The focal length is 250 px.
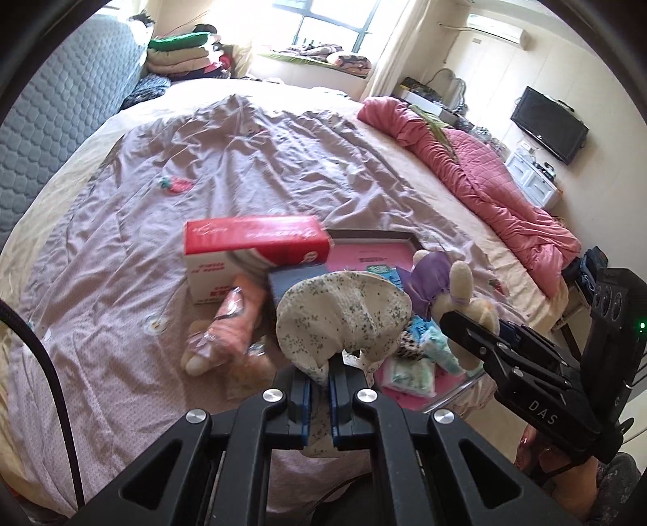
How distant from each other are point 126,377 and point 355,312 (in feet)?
0.85

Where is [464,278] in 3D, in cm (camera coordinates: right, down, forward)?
(9.9, -0.3, 15.2)

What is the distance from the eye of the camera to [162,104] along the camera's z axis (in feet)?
2.21

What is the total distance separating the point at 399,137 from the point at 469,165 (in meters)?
0.35

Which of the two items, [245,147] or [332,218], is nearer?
[332,218]

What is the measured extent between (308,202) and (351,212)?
0.299 feet

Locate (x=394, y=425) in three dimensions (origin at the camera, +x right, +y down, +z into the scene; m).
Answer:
(0.022, 0.042, 0.062)

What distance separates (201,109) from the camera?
0.53m

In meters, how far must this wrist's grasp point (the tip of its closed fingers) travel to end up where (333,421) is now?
0.06

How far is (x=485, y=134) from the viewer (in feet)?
6.12

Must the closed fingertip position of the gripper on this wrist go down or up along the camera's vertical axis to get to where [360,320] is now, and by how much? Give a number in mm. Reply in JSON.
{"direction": "up", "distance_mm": 20}

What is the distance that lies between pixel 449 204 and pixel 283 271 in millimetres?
719

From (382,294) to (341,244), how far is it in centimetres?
30.9

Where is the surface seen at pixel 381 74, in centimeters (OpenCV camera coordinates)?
(72.4, -248.4, 211.6)

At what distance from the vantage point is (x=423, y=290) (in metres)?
0.18

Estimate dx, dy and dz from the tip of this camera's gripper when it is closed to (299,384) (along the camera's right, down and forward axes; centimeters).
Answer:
(-0.7, 0.2, -4.6)

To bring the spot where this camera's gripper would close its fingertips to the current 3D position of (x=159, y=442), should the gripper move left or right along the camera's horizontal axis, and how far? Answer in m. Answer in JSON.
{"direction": "left", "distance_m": 0.046}

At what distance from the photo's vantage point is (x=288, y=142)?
2.064ft

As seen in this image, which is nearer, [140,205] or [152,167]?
[140,205]

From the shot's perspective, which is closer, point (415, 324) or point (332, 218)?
point (415, 324)

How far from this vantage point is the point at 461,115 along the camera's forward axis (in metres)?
2.08

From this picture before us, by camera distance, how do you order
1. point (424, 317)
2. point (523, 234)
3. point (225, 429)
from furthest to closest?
point (523, 234) → point (424, 317) → point (225, 429)

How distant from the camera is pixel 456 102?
2.16m

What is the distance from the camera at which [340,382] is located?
8.4 centimetres

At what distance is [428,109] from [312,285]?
309.5 cm

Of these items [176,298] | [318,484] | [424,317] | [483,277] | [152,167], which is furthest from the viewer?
[483,277]

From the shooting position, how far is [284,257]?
287mm
